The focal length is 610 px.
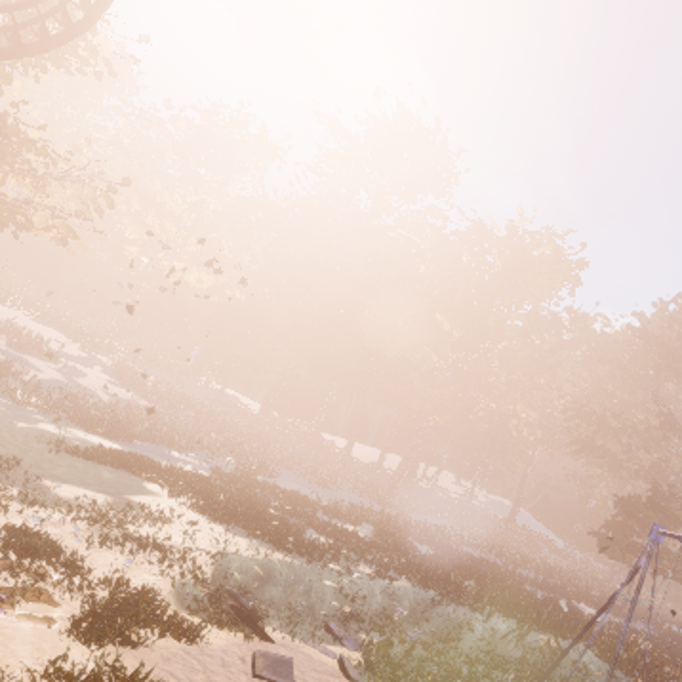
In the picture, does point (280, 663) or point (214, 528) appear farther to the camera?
point (214, 528)

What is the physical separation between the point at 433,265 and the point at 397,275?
5.08m

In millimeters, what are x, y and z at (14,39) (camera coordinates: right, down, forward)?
(-9702, -8999, 21143)

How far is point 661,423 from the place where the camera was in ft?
143

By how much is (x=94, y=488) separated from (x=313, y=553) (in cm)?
809

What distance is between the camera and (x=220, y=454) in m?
45.4

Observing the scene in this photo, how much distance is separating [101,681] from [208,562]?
24.9 feet

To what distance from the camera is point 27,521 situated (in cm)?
1655

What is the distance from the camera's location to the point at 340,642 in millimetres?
16475

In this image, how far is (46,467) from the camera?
22.9 metres

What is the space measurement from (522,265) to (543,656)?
52110mm

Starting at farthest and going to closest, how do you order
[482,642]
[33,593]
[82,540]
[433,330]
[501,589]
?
[433,330]
[501,589]
[482,642]
[82,540]
[33,593]

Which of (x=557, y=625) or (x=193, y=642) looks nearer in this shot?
(x=193, y=642)

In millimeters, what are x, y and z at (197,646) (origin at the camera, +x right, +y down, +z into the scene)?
(-3122, 6785, 13300)

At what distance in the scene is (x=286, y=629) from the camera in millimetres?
16255

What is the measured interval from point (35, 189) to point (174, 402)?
23.8 meters

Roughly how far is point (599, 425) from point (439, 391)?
803 inches

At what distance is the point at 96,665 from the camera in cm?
974

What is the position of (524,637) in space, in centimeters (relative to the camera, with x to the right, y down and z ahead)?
(702, 1129, 2145)

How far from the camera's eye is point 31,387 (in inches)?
1508

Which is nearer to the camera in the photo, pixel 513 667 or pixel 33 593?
pixel 33 593

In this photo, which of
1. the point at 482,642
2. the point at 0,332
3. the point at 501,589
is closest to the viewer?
the point at 482,642

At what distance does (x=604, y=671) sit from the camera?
20.0 metres
